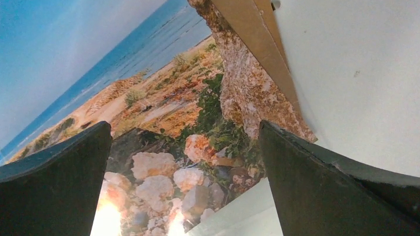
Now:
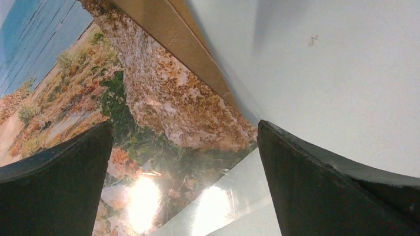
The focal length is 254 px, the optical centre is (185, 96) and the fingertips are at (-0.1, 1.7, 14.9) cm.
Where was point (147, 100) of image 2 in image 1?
[236, 99]
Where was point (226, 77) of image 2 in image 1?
[297, 90]
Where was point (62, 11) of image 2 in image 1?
[189, 24]
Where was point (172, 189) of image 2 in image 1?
[236, 175]
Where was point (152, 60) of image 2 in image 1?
[247, 70]
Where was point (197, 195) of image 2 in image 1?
[256, 182]
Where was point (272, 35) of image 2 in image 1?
[330, 66]
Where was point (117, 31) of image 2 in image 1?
[227, 45]
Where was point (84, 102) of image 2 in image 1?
[185, 94]
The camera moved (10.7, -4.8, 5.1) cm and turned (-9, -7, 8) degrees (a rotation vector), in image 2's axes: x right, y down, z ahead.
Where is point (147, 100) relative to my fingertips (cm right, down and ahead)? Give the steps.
Same point in image 1: (236, 99)
Lens distortion: small
With the camera's turn undone = (236, 99) rotated by (9, 7, -8) degrees = (267, 49)
Shift in x = 267 − 147 = 120 px
Pixels from centre = 267 − 185 = 82 px
Depth = (focal length × move right − pixels from centre × move ahead) ÷ shift = (254 × 10.7 − 82 × 5.1) ÷ 120 = (2717.8 − 418.2) ÷ 120 = 2299.6 ÷ 120 = 19.2 cm
Right of the camera = (x − centre x) × depth ÷ focal length = (147 − 185) × 19.2 ÷ 254 = -2.9 cm
Down from the camera = (y − centre y) × depth ÷ focal length = (100 − 96) × 19.2 ÷ 254 = 0.3 cm
Offset = (right, down, depth) − fingertips = (-2.9, 0.3, 19.2) − (-0.1, 1.7, 14.9) = (-2.8, -1.4, 4.3) cm
If I closed now, would that point be between the fingertips? no
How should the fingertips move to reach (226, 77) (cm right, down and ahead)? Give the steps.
Same point in image 1: (297, 90)
Lens distortion: small
With the camera's turn undone = (297, 90) rotated by (9, 7, -8) degrees = (334, 29)
Shift in x = 334 − 226 = 108 px
Pixels from centre = 334 − 185 = 149 px
Depth = (focal length × move right − pixels from centre × move ahead) ÷ shift = (254 × 10.7 − 149 × 5.1) ÷ 108 = (2717.8 − 759.9) ÷ 108 = 1957.9 ÷ 108 = 18.1 cm
Right of the camera = (x − centre x) × depth ÷ focal length = (226 − 185) × 18.1 ÷ 254 = 2.9 cm
Down from the camera = (y − centre y) × depth ÷ focal length = (77 − 96) × 18.1 ÷ 254 = -1.4 cm
Offset = (right, down, depth) − fingertips = (2.9, -1.4, 18.1) − (-0.1, 1.7, 14.9) = (3.0, -3.1, 3.2) cm
If I closed now, would that point be between the fingertips? no
